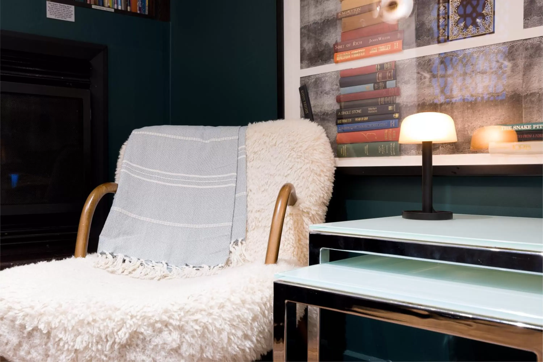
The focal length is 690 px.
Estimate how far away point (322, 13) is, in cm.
245.0
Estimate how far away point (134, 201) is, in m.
2.326
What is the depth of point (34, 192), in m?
2.822
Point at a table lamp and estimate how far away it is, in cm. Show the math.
Position in the image: (427, 137)
Edge pixels: (427, 219), (428, 112)
Apparent span = √((428 − 427)² + (219 − 112)²) = 107 px
Real span ≈ 30.9 cm
Depth = focal length × real span / apparent span = 690 × 30.9 / 107 = 199.3 cm
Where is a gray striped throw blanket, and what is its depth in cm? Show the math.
Position in the image: (177, 203)
Edge pixels: (134, 276), (224, 127)
Apparent span = √((224 − 134)² + (276 − 127)²) = 174 px
Real span ≈ 58.6 cm
Depth = focal length × real span / apparent span = 690 × 58.6 / 174 = 232.4 cm
